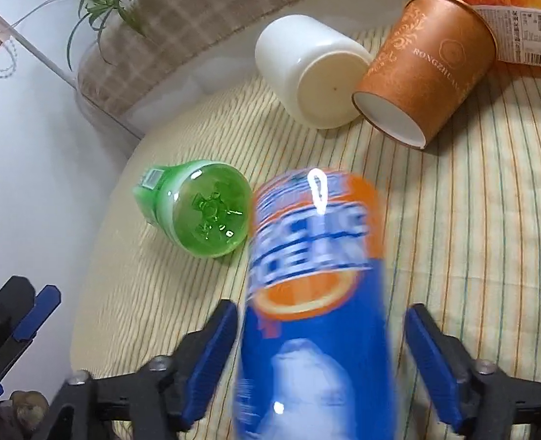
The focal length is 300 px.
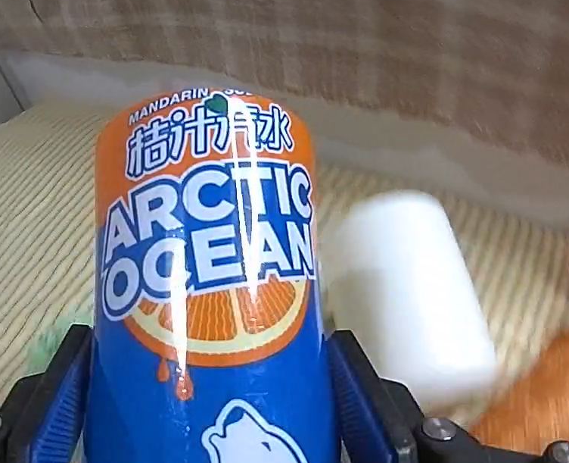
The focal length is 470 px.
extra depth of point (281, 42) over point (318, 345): 6.7 inches
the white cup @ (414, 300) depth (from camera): 7.7 inches
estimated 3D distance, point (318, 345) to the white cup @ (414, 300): 4.1 inches
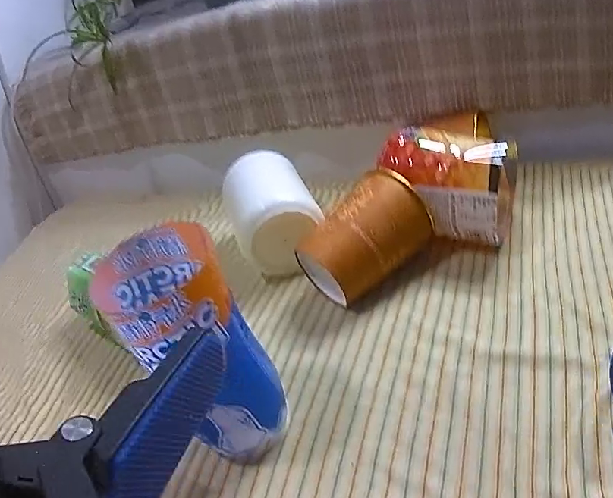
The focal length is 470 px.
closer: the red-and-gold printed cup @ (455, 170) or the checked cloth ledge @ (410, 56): the red-and-gold printed cup
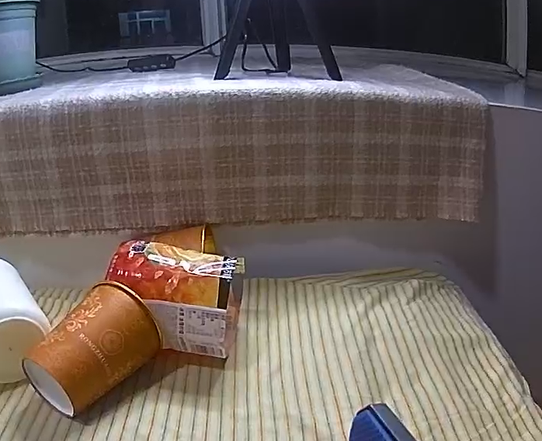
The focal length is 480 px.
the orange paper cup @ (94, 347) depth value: 11.5 inches
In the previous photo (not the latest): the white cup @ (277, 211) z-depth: 13.6 inches
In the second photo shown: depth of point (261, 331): 3.6 inches
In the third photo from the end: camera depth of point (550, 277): 10.6 inches
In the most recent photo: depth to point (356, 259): 19.8 inches
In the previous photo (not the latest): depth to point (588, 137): 15.1 inches
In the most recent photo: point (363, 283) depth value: 18.6 inches
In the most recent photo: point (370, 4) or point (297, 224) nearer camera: point (297, 224)
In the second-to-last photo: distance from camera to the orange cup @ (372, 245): 12.4 inches
